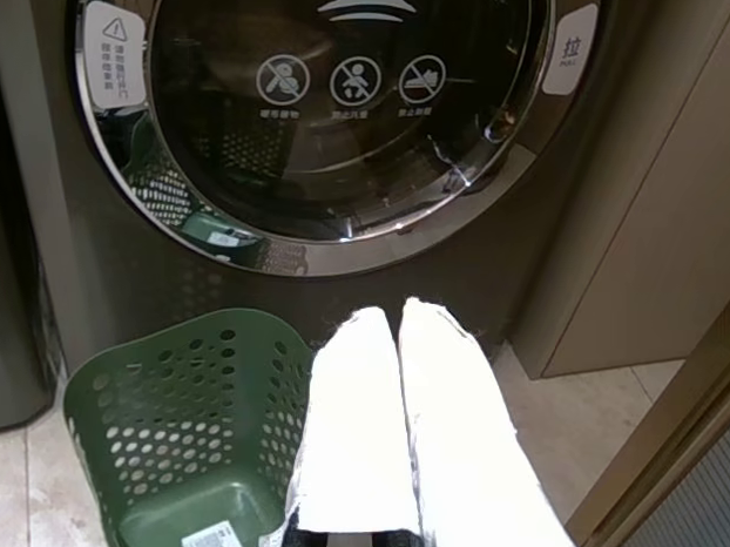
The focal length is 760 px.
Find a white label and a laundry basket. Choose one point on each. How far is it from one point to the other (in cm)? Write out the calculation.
White label: at (578, 25), depth ≈ 75.5 cm
Laundry basket: at (186, 400), depth ≈ 93.7 cm
Difference across the image ≈ 57.8 cm
Depth difference = 93.7 - 75.5 = 18.2 cm
Straight-line distance = √(difference across the image² + depth difference²) = √(57.8² + 18.2²) = 60.6 cm
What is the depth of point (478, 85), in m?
0.790
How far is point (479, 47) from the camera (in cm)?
75.8
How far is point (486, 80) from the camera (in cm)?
79.0
